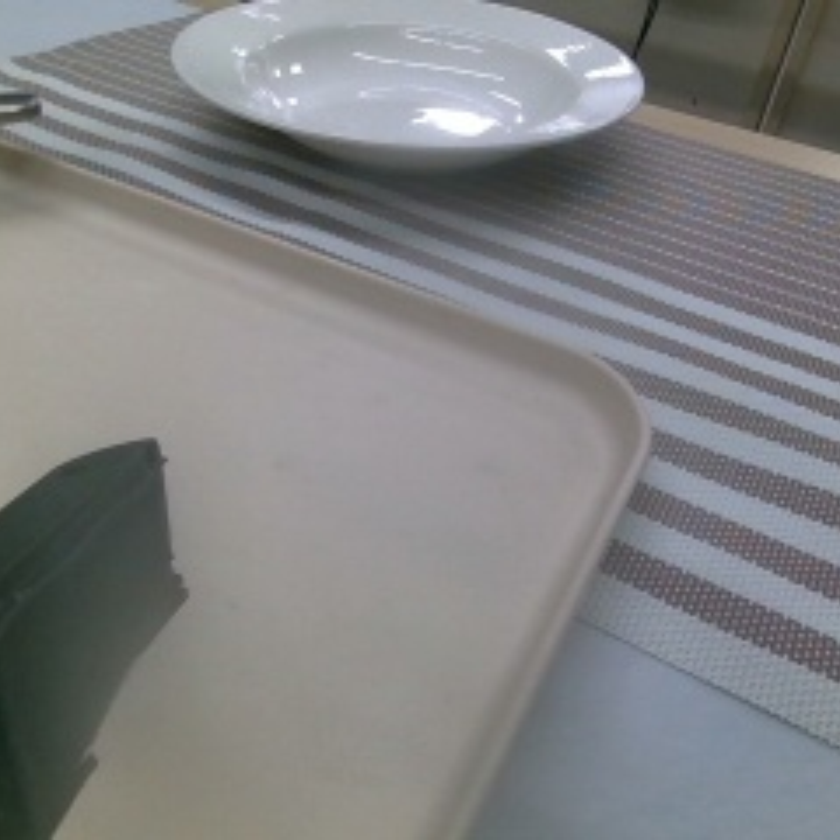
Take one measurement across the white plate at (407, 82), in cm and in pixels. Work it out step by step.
Real size ≈ 19.7 cm
Opposite edges: (190, 84), (642, 84)
Size in pixels = 642 - 190 = 452 px
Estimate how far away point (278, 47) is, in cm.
37.5
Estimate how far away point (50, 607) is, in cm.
6.3
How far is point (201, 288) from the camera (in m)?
0.248
